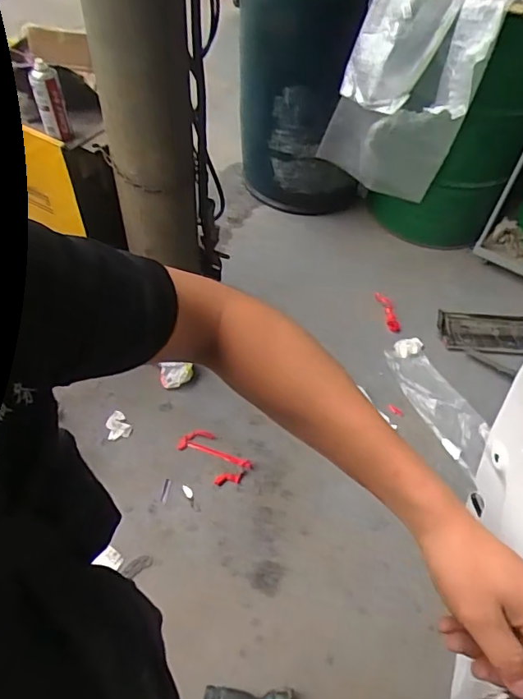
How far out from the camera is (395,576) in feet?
4.450

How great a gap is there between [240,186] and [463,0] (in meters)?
1.174

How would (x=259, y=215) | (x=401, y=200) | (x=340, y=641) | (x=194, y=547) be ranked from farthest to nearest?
(x=259, y=215), (x=401, y=200), (x=194, y=547), (x=340, y=641)

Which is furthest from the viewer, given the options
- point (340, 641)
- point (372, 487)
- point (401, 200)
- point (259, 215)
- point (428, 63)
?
point (259, 215)

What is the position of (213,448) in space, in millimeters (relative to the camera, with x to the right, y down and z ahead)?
(-148, 301, 1580)

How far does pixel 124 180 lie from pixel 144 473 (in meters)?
0.818

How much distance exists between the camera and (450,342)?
1.814 meters

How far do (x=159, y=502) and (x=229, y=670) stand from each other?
18.00 inches

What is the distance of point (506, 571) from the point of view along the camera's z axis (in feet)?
1.096

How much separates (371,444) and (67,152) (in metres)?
1.280

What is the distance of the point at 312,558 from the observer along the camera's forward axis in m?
1.401

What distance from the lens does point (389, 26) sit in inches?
61.41

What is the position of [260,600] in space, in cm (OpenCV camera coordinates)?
(-0.2, 64.6, 133.0)

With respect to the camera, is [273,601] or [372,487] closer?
[372,487]

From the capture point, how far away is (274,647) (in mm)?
1276

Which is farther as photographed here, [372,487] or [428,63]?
[428,63]

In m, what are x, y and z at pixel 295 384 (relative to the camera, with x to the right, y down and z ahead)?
(0.026, 0.027, 0.393)

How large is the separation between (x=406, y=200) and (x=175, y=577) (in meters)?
1.550

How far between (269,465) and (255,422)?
0.511ft

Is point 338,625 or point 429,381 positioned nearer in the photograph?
point 338,625

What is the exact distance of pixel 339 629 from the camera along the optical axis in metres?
1.289

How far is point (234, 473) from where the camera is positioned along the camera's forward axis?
1.530 meters

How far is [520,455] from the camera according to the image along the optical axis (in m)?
0.390
